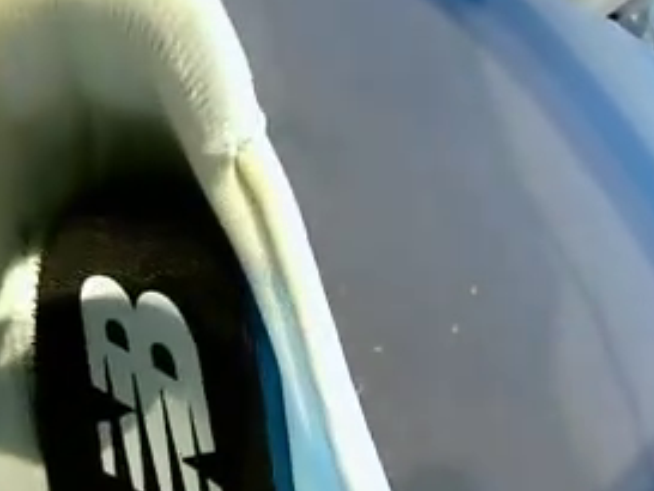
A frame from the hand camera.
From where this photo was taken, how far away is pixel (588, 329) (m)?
0.221
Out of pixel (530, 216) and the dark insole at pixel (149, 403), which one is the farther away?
pixel (530, 216)
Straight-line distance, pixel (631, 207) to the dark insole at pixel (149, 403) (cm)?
30.0
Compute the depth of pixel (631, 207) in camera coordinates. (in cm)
27.8
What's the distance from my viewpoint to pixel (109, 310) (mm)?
97
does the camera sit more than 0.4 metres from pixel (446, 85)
nope
